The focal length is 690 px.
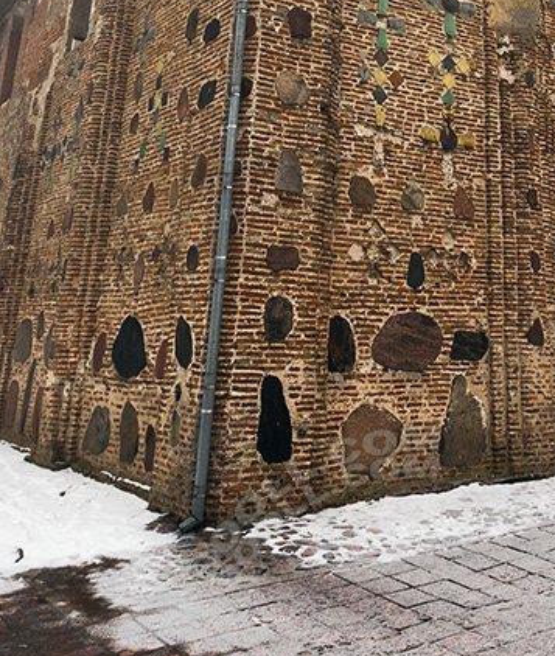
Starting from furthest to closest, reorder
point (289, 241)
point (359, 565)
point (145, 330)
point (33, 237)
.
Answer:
1. point (33, 237)
2. point (145, 330)
3. point (289, 241)
4. point (359, 565)

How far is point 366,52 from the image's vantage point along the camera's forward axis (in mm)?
6692

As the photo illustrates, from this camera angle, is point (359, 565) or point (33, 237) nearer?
point (359, 565)

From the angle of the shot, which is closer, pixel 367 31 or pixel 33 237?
pixel 367 31

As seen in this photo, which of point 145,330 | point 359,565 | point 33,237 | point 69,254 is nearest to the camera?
point 359,565

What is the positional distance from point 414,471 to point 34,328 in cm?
567

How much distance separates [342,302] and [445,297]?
1170 mm

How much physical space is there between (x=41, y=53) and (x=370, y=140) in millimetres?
7597

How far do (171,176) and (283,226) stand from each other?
1667mm

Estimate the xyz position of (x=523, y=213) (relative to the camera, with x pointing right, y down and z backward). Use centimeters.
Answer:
(275, -127, -738)

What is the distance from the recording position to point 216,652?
3.72 metres

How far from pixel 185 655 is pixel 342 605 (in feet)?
3.16

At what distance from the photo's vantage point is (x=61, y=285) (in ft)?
29.1

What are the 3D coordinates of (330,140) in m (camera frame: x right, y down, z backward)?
(0.50, -1.76, -6.37)

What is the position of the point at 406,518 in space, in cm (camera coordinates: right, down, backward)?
(110, 158, -594)

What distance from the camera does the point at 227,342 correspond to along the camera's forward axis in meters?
5.94

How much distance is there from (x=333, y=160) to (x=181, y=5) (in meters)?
2.84

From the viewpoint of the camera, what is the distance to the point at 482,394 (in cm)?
708

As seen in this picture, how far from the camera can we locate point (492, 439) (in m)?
7.07

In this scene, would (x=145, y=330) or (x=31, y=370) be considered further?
(x=31, y=370)

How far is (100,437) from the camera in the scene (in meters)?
7.85

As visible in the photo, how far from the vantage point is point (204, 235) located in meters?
6.39

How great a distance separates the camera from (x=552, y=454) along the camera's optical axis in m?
7.33
